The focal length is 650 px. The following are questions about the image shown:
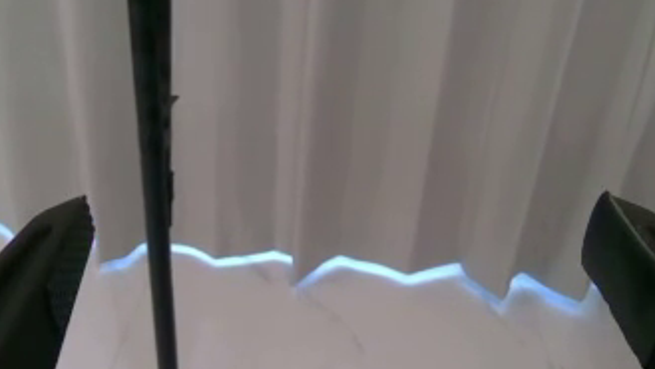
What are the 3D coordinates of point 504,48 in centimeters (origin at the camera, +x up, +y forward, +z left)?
(24.3, 121.7, -32.2)

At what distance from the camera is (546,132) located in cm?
124.5

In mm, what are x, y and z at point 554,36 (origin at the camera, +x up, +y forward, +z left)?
(255, 1178, -397)

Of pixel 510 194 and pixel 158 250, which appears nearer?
pixel 158 250

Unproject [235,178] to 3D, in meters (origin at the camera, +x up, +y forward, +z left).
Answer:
(0.010, 1.325, 0.187)

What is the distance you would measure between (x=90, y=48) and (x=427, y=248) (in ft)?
2.58

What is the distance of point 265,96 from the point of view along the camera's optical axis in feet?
4.14

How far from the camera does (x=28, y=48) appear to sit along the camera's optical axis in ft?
4.02

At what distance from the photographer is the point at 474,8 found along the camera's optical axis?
117.7cm

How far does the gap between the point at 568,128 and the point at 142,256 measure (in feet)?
2.96

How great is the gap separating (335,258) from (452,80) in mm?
454

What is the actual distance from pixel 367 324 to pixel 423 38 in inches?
21.74

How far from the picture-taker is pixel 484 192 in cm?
134.7

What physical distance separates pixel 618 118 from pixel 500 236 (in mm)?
312

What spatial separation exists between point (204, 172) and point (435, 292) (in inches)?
21.77

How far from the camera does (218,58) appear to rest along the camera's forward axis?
3.990 ft

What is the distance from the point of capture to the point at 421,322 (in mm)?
1303

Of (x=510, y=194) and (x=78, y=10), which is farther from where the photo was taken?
(x=510, y=194)

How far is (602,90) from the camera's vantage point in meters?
1.23

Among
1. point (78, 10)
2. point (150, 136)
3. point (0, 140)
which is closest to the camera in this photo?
point (150, 136)

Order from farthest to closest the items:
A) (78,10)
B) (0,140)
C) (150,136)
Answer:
(0,140), (78,10), (150,136)

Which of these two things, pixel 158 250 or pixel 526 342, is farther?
pixel 526 342

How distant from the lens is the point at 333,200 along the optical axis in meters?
1.35
